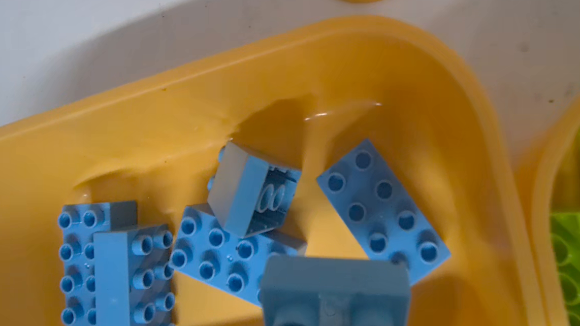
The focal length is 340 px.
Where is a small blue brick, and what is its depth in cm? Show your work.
Position in the image: (371, 199)
Edges: (341, 158), (424, 275)
Apparent size = sqrt((424 - 341)**2 + (275 - 158)**2) = 143 px
Physical size ~ 6.3 cm
Depth = focal length * physical size / apparent size = 340 * 6.3 / 143 = 15.0 cm
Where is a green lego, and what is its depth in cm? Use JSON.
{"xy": [577, 243], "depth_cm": 13.8}
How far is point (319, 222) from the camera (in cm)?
18.4
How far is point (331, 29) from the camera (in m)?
0.119
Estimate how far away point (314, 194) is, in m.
0.185
